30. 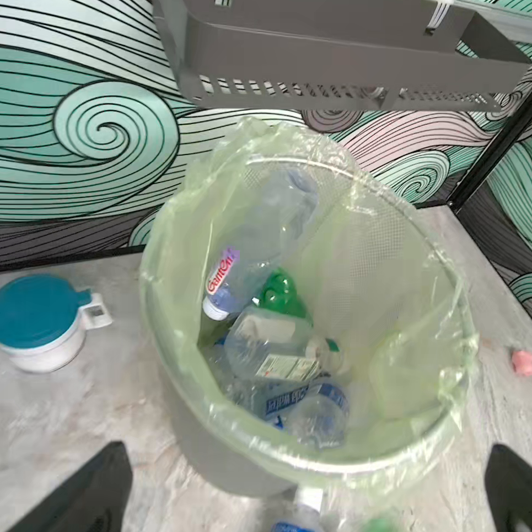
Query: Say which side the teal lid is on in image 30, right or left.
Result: Left.
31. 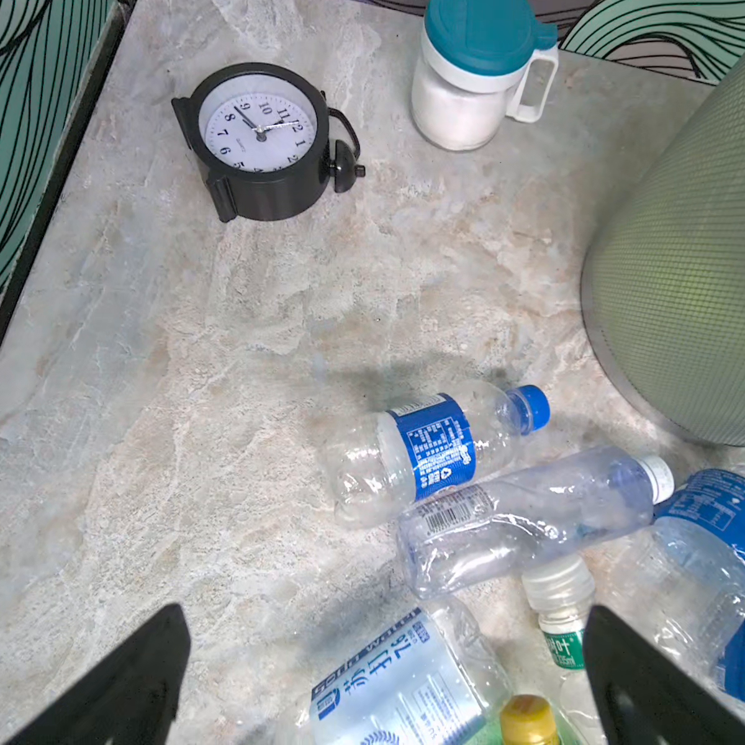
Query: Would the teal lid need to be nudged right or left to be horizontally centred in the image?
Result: Left.
